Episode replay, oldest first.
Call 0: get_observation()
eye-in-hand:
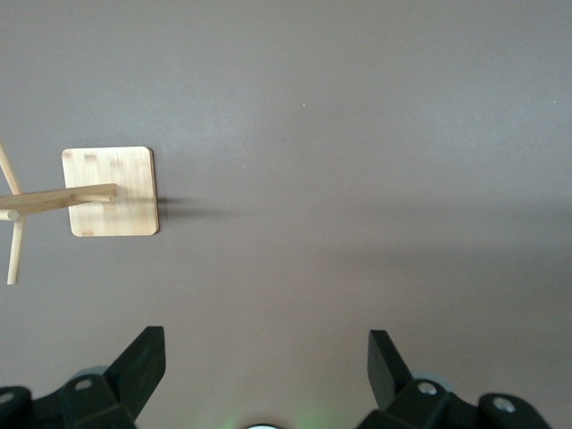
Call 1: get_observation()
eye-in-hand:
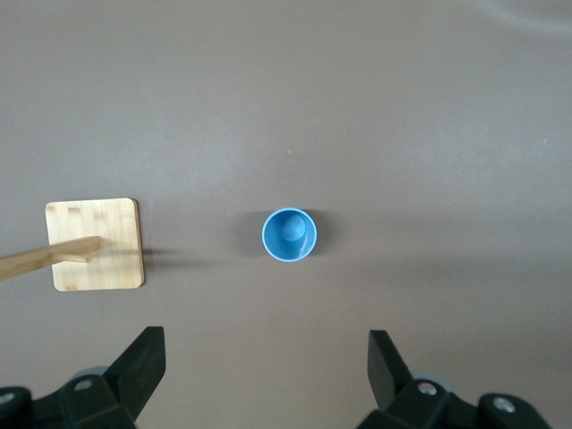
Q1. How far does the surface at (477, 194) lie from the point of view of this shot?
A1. around 0.59 metres

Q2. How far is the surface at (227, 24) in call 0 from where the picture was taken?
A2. around 0.58 metres

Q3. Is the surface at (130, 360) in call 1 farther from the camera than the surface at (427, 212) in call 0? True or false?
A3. false

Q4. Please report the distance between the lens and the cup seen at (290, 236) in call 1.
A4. around 0.60 metres

